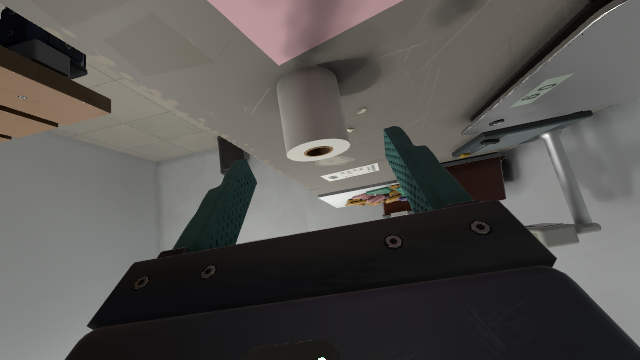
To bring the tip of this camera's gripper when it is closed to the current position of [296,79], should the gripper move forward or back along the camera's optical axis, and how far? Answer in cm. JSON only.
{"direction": "forward", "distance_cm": 2.9}

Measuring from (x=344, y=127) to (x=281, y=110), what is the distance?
5.4cm

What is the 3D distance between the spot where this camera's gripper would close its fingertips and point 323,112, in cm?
4.4

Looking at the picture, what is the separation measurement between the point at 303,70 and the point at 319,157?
2.91 inches

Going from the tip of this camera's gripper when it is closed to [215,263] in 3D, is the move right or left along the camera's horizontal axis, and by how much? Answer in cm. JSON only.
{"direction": "left", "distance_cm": 2.7}

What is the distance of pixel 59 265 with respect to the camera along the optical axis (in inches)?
64.37

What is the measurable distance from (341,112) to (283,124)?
0.05 m

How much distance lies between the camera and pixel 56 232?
165.5cm

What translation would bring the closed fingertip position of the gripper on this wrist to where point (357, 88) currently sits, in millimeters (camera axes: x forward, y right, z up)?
(74, 39, 74)

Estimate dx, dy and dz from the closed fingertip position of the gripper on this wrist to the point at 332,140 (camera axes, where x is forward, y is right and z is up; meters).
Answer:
(0.025, 0.012, 0.015)

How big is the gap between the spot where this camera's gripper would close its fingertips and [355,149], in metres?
0.28

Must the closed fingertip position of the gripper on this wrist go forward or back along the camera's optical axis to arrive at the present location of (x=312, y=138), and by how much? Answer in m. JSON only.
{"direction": "forward", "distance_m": 0.019}

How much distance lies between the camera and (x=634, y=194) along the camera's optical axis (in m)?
0.42

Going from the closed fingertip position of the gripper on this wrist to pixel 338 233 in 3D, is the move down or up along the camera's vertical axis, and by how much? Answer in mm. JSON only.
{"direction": "down", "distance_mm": 30}

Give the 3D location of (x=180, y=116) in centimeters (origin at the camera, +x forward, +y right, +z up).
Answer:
(183.1, -109.6, 49.9)

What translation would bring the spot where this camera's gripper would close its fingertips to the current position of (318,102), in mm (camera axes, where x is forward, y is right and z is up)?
(25, 2, 44)

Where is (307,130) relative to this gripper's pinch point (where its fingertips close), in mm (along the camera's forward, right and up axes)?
(21, -7, 22)

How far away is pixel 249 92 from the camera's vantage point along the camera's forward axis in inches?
7.98

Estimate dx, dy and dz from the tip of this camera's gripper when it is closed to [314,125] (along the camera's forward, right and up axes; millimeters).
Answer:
(21, -1, 26)

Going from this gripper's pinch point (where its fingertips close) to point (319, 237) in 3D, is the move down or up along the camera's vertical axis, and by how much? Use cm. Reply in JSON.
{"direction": "down", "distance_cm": 3.1}
